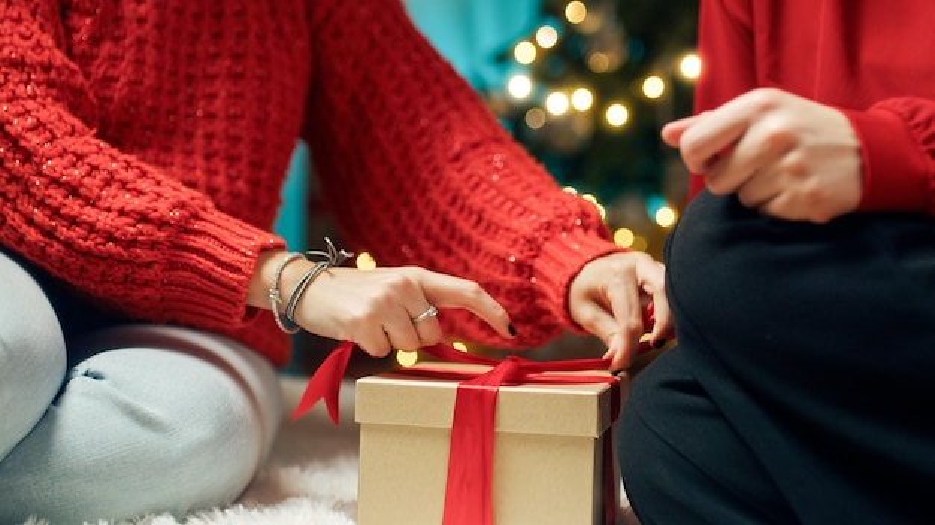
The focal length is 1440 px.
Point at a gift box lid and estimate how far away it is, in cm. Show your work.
Location: (511, 404)
Edges: (359, 398), (622, 401)
Size in pixels = sqrt((622 - 359)^2 + (401 - 398)^2) = 263 px
Real size: about 18.0 cm
Depth = focal length * real size / size in pixels = 1440 * 18.0 / 263 = 98.6 cm
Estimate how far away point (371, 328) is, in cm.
107.8
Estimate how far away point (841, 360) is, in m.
0.878
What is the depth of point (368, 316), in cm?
107.5
